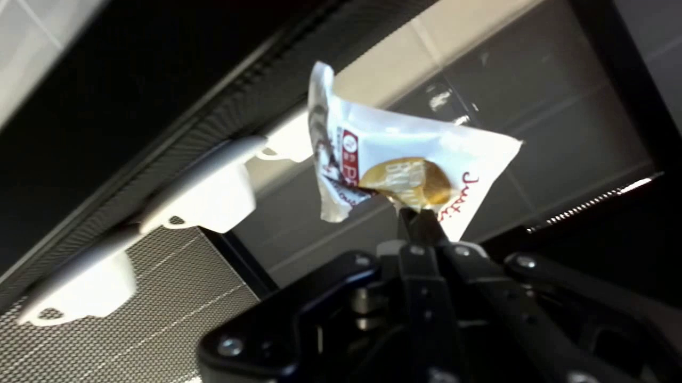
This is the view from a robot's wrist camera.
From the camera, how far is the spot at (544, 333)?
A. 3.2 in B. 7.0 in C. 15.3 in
A

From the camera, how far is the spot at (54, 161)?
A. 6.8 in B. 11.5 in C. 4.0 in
A

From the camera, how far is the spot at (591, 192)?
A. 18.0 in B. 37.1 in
A

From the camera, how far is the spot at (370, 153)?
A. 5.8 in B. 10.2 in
A

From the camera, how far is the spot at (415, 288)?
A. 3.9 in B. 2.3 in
A

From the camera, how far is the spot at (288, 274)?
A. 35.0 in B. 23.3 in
B

